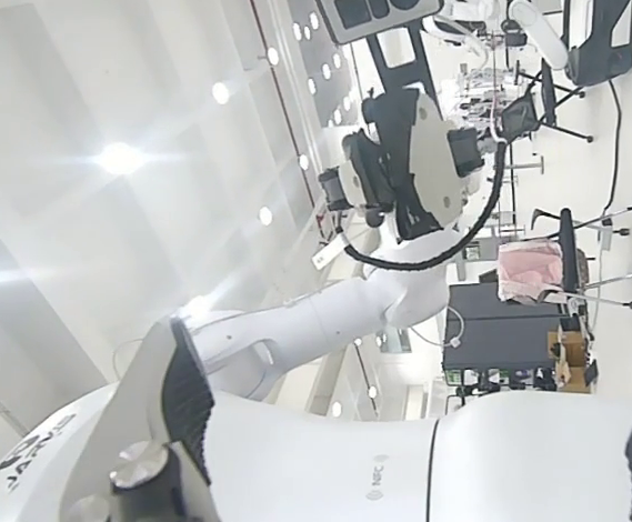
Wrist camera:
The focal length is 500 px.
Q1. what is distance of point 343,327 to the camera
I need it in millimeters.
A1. It's about 669 mm away.

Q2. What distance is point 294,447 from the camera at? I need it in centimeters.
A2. That's 43.2 cm.

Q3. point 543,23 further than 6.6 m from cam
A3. No.

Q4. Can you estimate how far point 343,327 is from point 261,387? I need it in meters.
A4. ~0.135 m

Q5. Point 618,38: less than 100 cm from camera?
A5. No.

